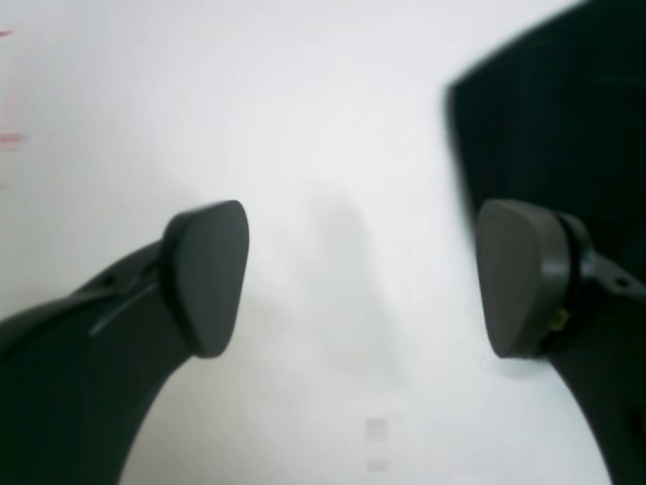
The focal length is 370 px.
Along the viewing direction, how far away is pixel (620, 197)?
around 18.2 cm
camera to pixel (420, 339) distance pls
around 18.7 cm
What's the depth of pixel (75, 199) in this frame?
around 25.8 cm
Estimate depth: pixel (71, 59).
around 30.6 cm
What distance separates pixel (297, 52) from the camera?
around 26.8 cm
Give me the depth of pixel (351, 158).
around 23.0 cm
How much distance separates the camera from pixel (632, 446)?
around 5.5 cm
